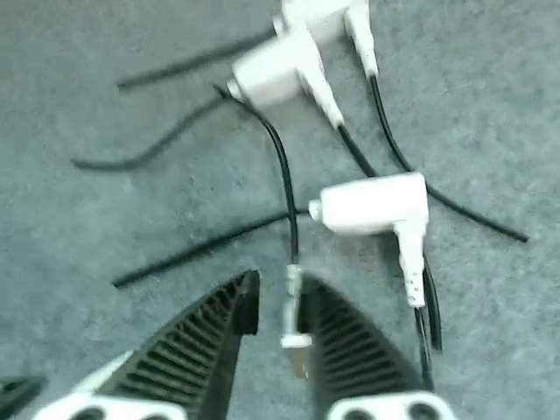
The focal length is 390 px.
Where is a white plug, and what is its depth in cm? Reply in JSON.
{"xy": [283, 67], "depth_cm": 21.9}
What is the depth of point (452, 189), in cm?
20.1
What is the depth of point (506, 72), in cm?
21.0
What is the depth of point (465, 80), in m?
0.215
